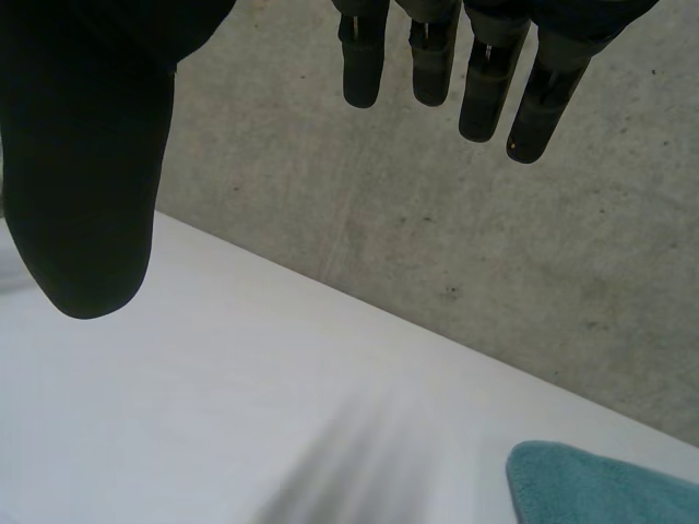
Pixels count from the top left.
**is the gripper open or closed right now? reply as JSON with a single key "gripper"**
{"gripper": "open"}

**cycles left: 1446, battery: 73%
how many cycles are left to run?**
1446 cycles

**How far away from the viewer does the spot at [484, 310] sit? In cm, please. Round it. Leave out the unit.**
67

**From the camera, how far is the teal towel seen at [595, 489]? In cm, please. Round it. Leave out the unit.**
33

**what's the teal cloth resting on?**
the white surface

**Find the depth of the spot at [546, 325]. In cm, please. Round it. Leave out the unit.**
64

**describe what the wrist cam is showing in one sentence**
A dark robot hand with its fingers spread from the thumb hangs over a white surface with a teal cloth at the lower right corner, with a speckled grey floor beyond.

